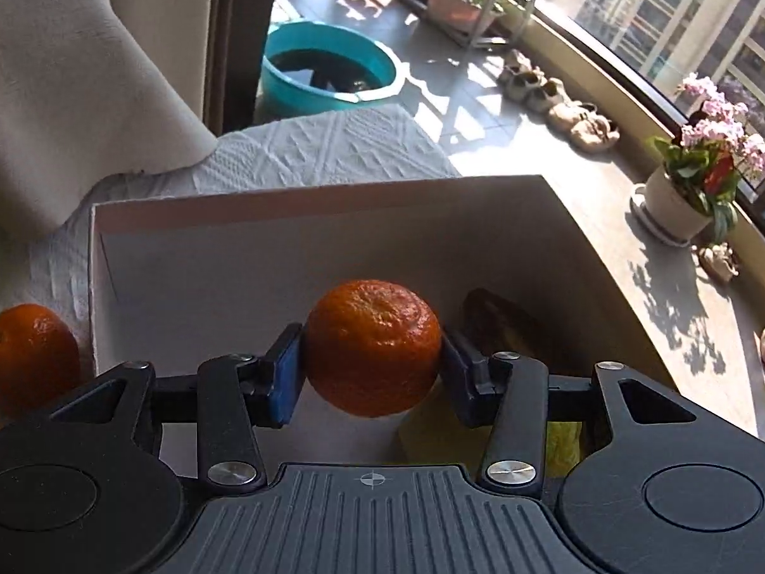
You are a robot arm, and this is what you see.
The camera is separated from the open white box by 173 mm.
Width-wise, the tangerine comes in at 37 mm.
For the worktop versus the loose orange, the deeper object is the worktop.
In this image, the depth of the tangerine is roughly 117 mm.
